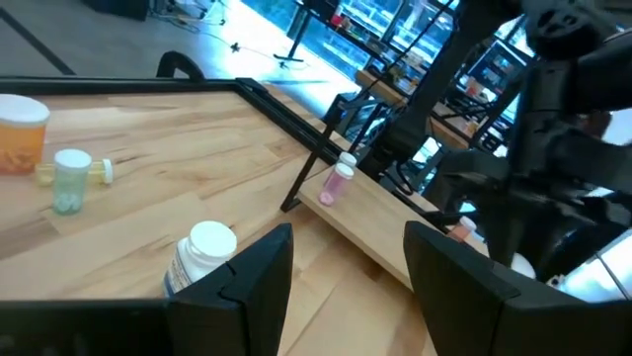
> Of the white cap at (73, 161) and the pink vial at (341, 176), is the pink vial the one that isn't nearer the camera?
yes
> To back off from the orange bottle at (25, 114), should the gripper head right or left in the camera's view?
right
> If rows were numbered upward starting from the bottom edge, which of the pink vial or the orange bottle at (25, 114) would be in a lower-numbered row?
the pink vial
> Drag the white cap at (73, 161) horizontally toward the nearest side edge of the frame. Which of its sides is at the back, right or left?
right
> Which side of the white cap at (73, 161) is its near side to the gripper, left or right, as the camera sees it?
right
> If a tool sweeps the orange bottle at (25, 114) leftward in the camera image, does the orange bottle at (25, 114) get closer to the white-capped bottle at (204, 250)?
no
